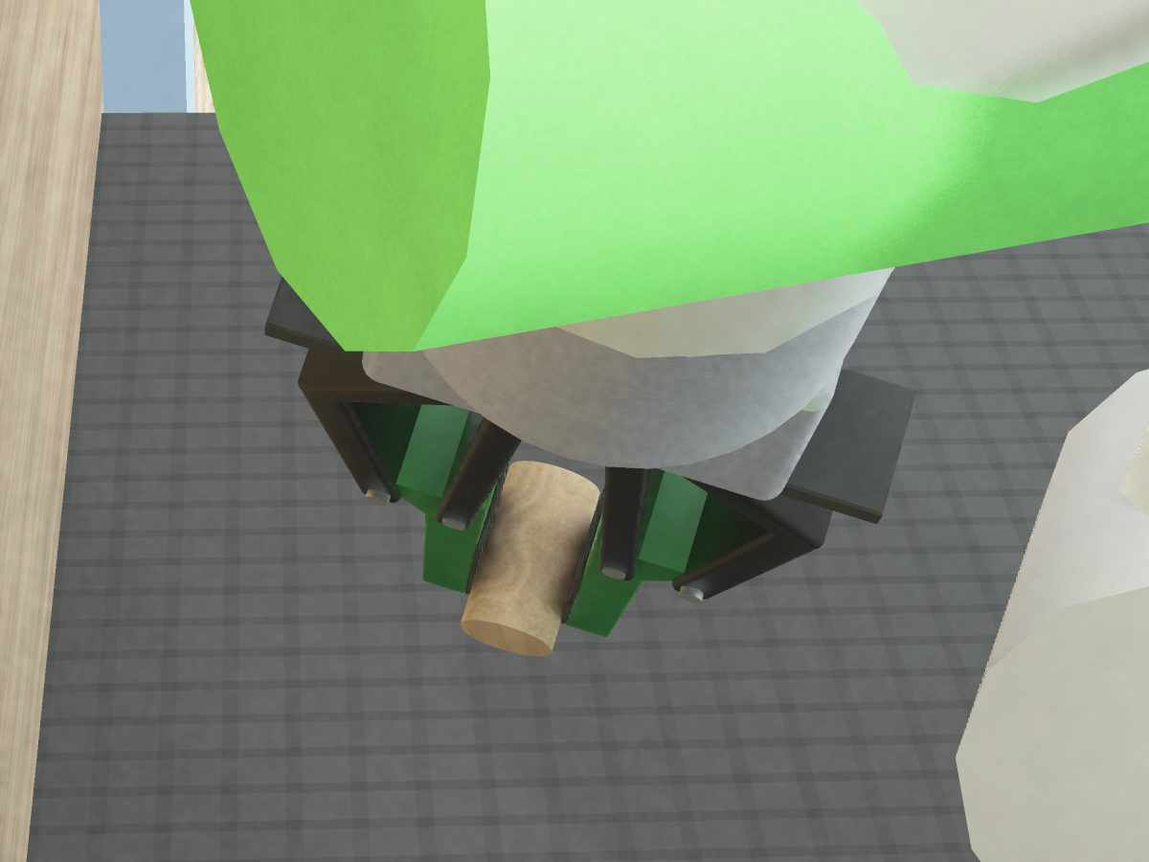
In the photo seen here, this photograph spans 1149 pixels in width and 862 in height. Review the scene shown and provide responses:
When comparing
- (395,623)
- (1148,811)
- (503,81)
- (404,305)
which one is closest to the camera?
(503,81)

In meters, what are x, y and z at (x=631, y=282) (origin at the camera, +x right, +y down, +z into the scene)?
(0.006, -0.016, 0.373)

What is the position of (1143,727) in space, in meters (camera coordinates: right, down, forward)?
(0.110, 0.057, 0.660)

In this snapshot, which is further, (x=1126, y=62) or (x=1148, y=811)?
(x=1148, y=811)

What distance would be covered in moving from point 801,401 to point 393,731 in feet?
1.369

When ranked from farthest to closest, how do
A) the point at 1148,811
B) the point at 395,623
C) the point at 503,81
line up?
1. the point at 395,623
2. the point at 1148,811
3. the point at 503,81

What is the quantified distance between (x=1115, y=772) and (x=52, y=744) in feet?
1.096

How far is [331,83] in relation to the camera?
0.381 m

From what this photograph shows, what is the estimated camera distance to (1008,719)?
2.190ft

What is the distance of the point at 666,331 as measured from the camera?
444 millimetres

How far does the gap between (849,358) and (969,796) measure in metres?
0.440

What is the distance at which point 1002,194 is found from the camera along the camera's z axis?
384 mm

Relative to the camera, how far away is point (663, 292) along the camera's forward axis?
1.243ft

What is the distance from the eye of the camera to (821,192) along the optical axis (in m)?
0.367

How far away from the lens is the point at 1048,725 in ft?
2.184

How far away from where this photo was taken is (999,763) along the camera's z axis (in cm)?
67.3

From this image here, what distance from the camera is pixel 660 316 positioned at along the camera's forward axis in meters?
0.437

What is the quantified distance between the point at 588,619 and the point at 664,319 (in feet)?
0.830

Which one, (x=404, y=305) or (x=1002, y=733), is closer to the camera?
(x=404, y=305)

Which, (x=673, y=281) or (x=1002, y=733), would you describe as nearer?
(x=673, y=281)

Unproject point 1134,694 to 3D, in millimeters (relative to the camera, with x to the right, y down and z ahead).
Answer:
(107, 51, 657)

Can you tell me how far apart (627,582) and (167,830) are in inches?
9.78

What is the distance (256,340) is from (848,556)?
22.4cm
